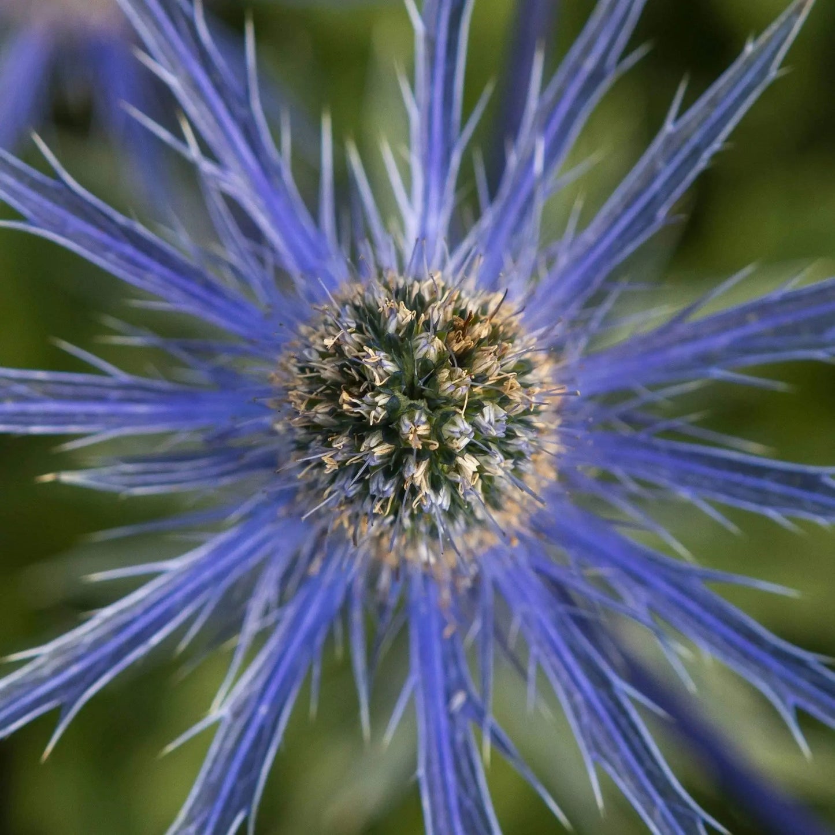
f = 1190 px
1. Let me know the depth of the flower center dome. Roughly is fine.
79mm.
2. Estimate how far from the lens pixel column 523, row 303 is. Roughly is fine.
89mm.
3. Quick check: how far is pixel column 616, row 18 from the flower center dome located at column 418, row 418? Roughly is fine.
31mm.
